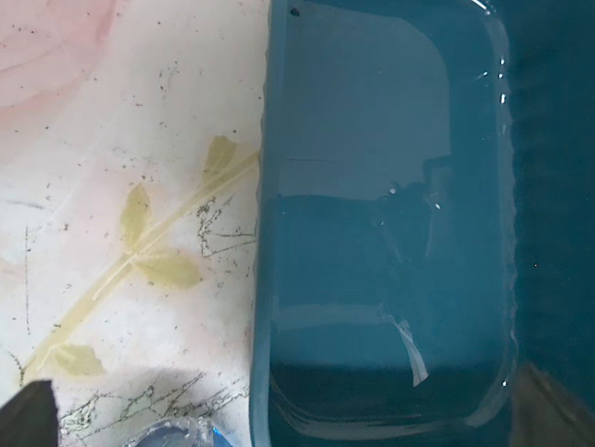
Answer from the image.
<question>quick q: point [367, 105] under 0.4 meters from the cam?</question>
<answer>yes</answer>
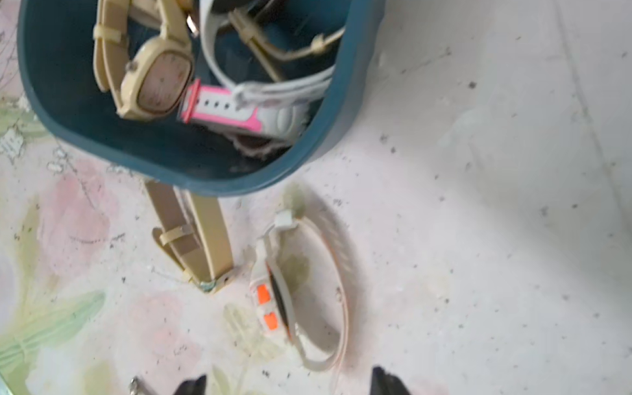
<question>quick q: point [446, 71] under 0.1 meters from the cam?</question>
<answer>no</answer>
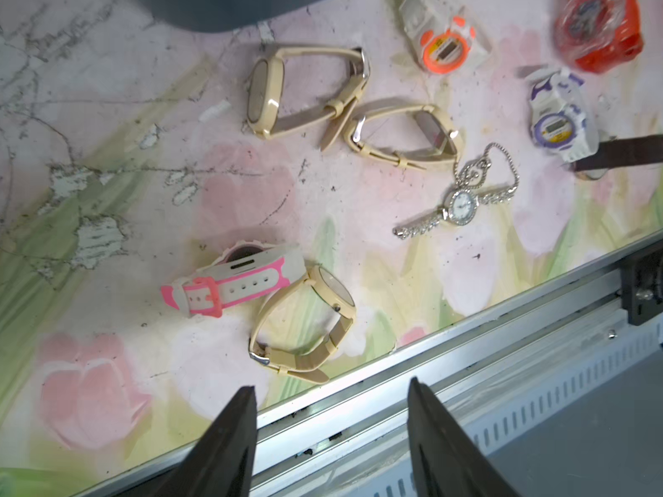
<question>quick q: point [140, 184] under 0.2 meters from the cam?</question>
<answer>yes</answer>
